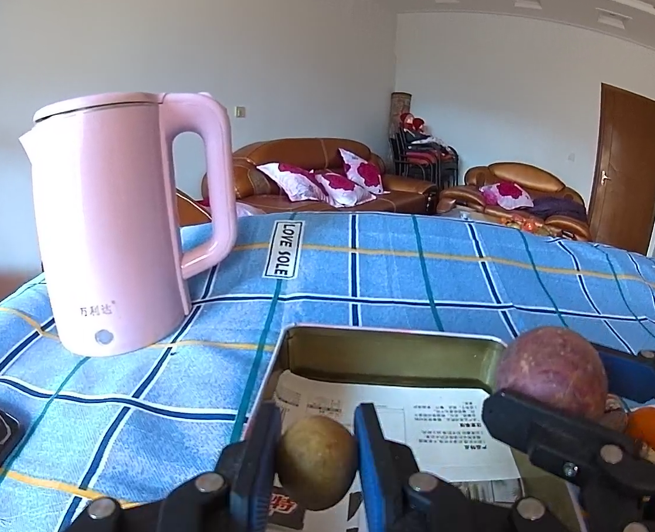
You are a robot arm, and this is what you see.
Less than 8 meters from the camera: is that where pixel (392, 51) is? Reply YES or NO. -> YES.
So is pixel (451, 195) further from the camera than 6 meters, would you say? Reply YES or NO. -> NO.
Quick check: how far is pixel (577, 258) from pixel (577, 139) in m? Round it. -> 4.0 meters.
